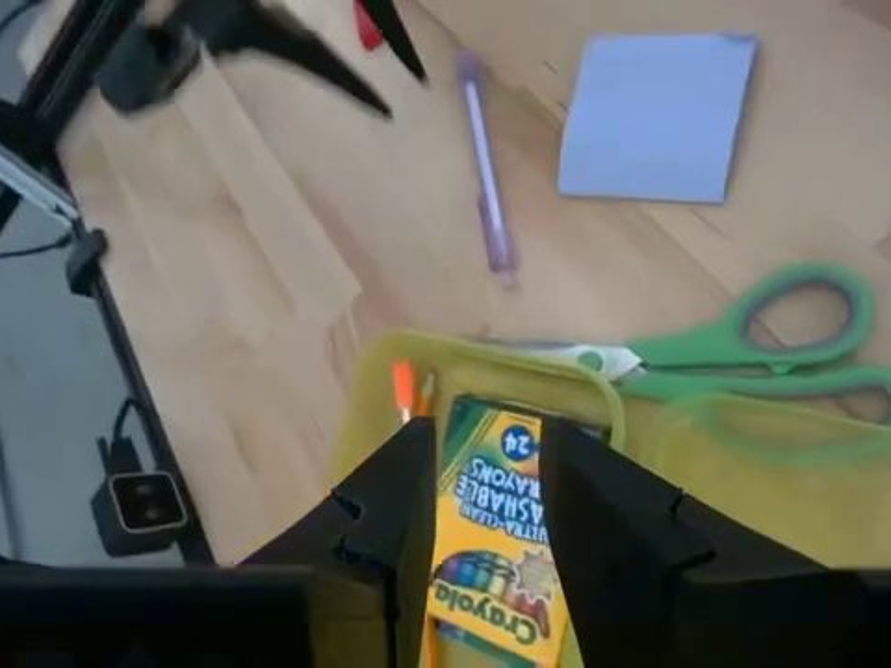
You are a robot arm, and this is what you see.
Query: Which way should you move, and how far in each direction, so you point directly at the yellow-green tray at column 739, row 446?
Result: 11.1 cm right; 7.0 cm down
Query: Estimate how much forward motion is left before the fingertips draw even with the yellow-green tray at column 739, row 446.
Result: ~11.6 cm
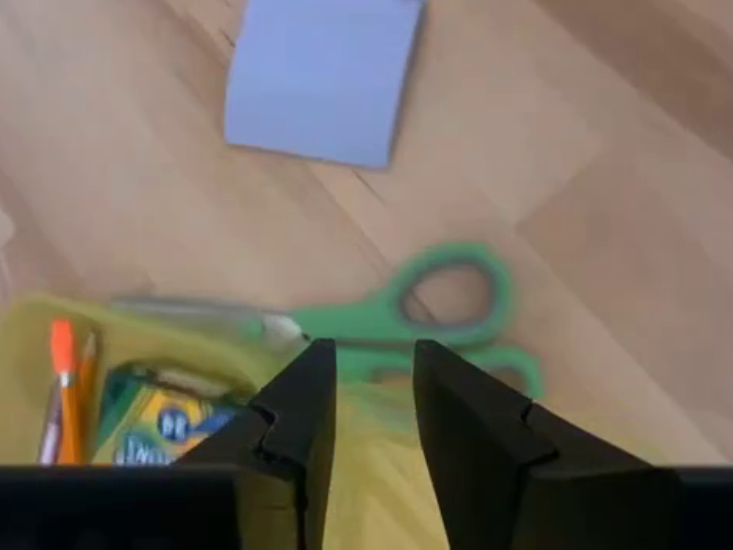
Query: Estimate how much forward motion is left before the fingertips draw even with the green-handled scissors at column 422, row 314.
Result: ~9.1 cm
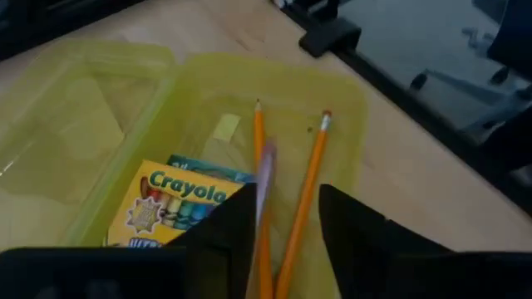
Query: Estimate how much forward motion is left before the fingertips draw even with the pink pencil at column 265, row 179.
Result: ~6.6 cm
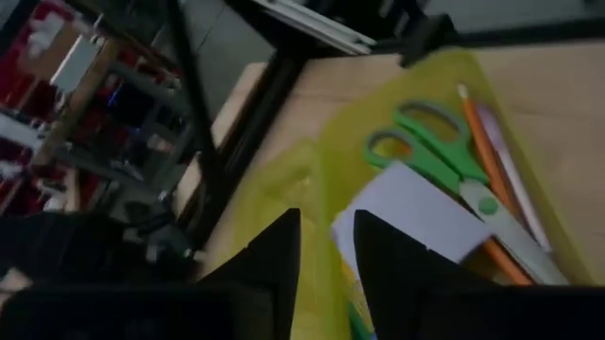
Query: Estimate how much forward motion is left before the fingertips draw even with the green-handled scissors at column 426, row 142.
Result: ~14.1 cm
